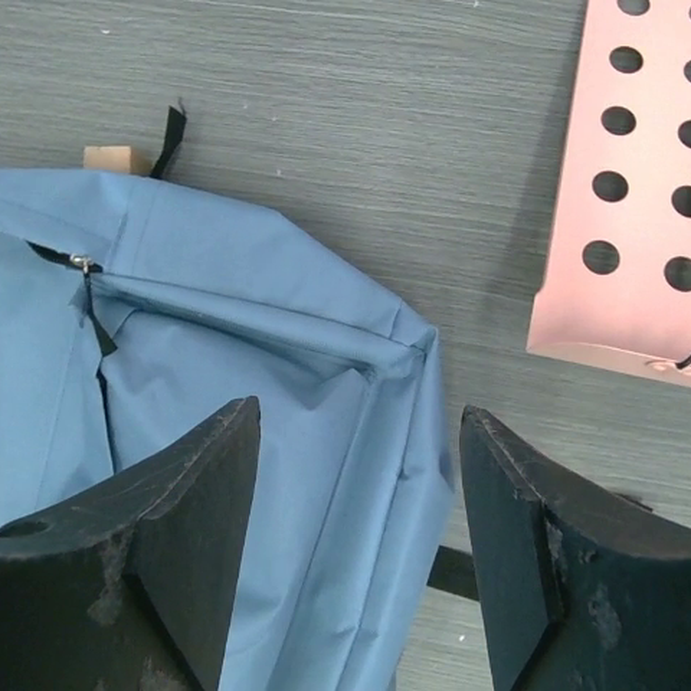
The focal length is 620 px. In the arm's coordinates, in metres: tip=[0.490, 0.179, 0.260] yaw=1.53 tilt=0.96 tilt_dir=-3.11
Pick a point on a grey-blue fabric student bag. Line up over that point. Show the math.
Grey-blue fabric student bag: pixel (19, 317)
Going straight down, the gripper lands at: (394, 406)
Error right in the picture ≈ -0.208 m
Error up in the picture ≈ 0.048 m
Picture right, in the arm's axes = (cos(yaw), sin(yaw)) = (cos(1.53), sin(1.53)) = (0.041, 0.999)
Picture up, in the arm's axes = (-sin(yaw), cos(yaw)) = (-0.999, 0.041)
Move = error right × picture right + error up × picture up = -0.208 × (0.041, 0.999) + 0.048 × (-0.999, 0.041) = (-0.056, -0.206) m
Goal = tip + move = (0.490, 0.179) + (-0.056, -0.206) = (0.434, -0.027) m
Length of the move = √((-0.056)² + (-0.206)²) = 0.213 m
Already lined up (within 0.02 m)? 0.213 ≥ 0.02, so no
